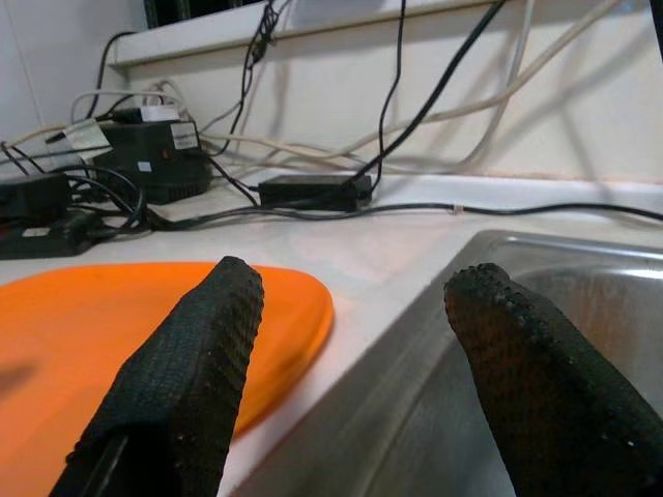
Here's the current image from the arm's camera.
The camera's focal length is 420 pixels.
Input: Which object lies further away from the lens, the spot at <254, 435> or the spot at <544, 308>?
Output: The spot at <254, 435>.
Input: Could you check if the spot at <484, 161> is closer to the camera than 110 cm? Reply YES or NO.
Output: YES.
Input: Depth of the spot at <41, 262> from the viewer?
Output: 39.5 cm.
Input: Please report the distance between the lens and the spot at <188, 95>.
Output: 66.3 cm.
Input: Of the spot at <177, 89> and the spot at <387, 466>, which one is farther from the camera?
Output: The spot at <177, 89>.
